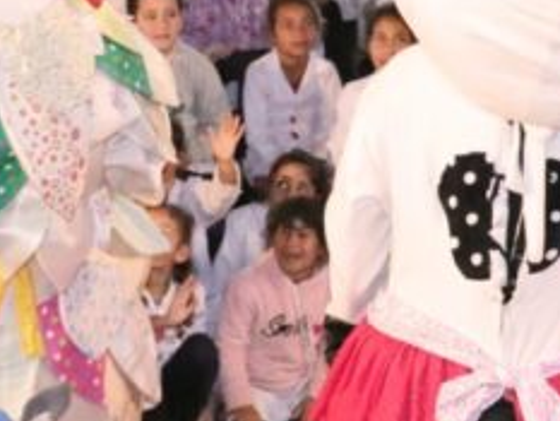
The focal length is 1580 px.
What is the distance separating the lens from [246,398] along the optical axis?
11.3 feet

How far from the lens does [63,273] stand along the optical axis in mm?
2367

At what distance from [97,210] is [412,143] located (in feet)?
2.10

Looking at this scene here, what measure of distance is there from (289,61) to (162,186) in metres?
1.85

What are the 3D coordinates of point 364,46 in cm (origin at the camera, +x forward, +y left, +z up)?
(544, -29, 57)

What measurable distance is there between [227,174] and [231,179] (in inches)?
1.6

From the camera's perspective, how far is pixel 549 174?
6.48 feet

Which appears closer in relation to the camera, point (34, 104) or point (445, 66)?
point (445, 66)

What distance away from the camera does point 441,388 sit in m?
2.02

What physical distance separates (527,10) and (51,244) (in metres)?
0.87

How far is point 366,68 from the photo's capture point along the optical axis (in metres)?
5.77

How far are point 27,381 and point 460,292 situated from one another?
2.33ft

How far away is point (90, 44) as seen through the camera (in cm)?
235

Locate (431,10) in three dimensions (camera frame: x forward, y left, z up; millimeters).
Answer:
(1858, -179, 236)

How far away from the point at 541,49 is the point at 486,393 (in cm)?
46

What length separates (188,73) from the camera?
4.24 meters

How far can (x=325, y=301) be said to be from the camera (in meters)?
3.54

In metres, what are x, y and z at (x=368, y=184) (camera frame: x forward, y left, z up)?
(2.09, -0.12, 0.04)

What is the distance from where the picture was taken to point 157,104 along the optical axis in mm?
2527
